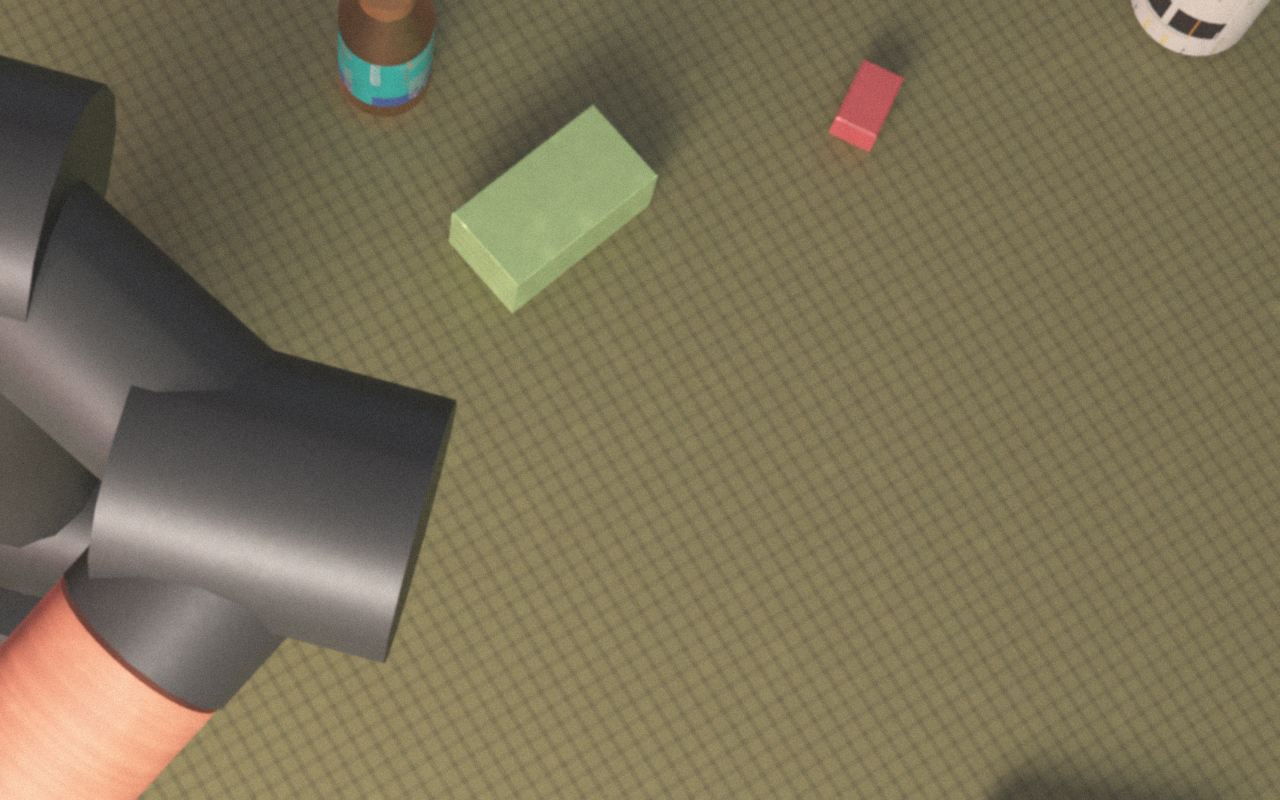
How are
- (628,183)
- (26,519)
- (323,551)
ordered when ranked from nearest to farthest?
(323,551) → (26,519) → (628,183)

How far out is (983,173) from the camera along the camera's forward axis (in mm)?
1469

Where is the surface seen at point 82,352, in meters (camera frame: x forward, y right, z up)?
(0.884, -0.187, 0.016)

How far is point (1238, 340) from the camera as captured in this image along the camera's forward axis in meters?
1.457

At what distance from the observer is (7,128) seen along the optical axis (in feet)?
2.854

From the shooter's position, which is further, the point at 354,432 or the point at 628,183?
the point at 628,183

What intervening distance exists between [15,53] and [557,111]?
0.296 m

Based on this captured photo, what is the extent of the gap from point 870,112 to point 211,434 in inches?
25.50

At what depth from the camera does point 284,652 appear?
1352mm

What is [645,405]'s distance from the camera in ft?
4.626

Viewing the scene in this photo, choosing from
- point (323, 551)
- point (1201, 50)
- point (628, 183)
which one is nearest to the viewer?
point (323, 551)

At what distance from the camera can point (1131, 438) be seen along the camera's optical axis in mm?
1434

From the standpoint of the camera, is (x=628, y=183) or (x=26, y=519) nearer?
(x=26, y=519)

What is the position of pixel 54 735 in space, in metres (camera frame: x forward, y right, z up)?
(0.904, -0.201, -0.115)

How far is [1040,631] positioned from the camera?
1398 mm

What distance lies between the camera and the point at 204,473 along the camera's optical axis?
0.880m

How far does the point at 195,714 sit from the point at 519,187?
0.526m

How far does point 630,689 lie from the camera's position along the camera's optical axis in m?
1.366

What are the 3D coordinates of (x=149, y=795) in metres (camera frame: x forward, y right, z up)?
(1.324, -0.247, -0.199)

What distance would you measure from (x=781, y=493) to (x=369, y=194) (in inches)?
10.85

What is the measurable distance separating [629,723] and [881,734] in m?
0.132

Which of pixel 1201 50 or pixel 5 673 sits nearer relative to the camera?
pixel 5 673

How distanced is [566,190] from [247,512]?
53.8 cm
